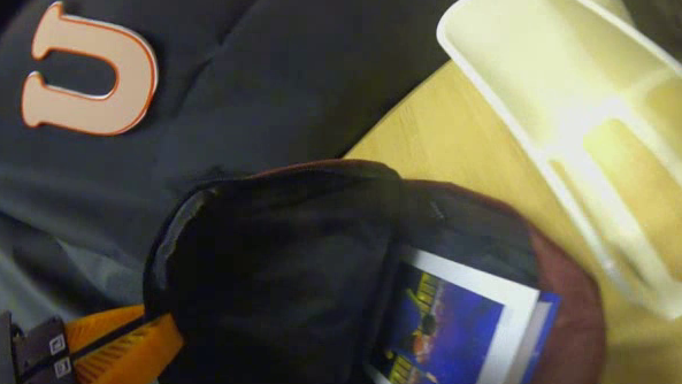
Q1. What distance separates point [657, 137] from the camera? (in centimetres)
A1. The depth is 22.9 cm.

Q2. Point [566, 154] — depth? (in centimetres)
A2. It's about 30.2 cm away.

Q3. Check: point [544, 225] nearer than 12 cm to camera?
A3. no

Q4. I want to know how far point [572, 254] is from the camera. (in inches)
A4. I'd estimate 10.7 in.

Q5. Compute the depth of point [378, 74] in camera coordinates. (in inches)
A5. About 20.7 in from the camera.

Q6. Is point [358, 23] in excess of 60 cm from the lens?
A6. no

